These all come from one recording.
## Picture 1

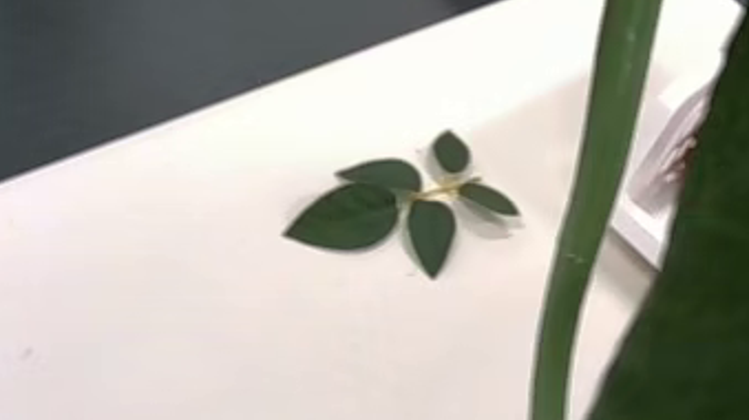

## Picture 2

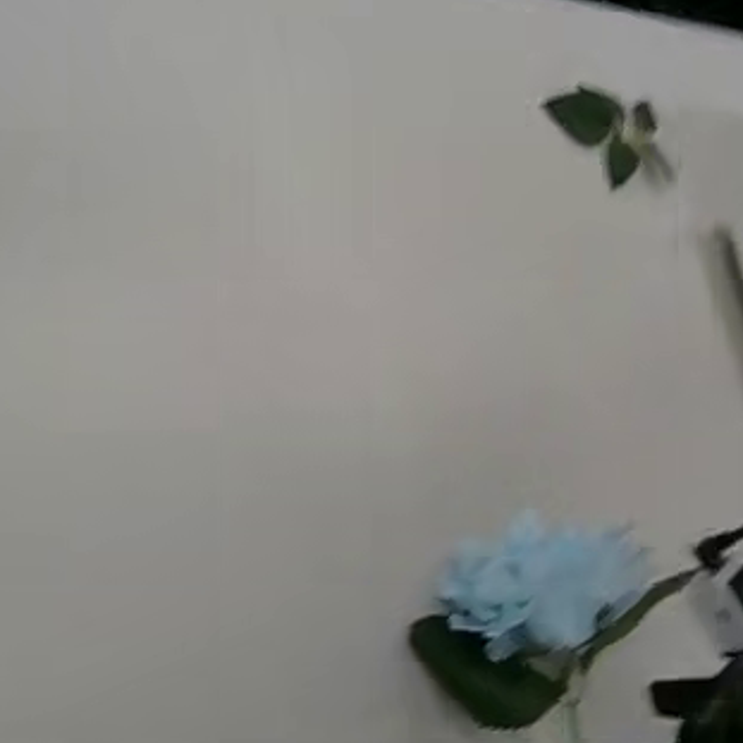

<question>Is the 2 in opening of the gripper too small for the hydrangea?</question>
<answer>Yes.</answer>
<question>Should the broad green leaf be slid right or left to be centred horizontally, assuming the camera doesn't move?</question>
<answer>Left.</answer>
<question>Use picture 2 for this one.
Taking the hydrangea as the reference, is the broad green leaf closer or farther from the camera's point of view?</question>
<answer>Farther.</answer>
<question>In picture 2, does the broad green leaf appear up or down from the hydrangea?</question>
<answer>Up.</answer>
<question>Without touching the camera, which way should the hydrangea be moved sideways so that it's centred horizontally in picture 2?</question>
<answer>Left.</answer>
